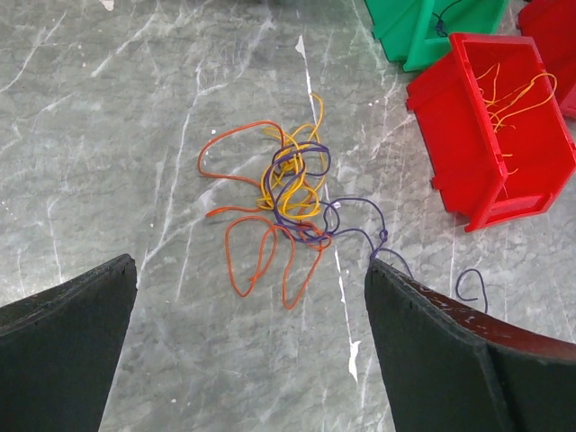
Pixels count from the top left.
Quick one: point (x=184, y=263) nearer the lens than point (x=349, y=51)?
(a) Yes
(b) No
(a) Yes
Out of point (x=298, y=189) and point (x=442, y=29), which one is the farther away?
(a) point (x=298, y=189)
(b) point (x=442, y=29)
(b) point (x=442, y=29)
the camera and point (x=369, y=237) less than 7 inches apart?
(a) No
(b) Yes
(a) No
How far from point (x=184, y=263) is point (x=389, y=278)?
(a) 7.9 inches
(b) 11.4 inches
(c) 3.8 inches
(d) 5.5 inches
(a) 7.9 inches
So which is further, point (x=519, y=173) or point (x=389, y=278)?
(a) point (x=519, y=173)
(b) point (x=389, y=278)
(a) point (x=519, y=173)
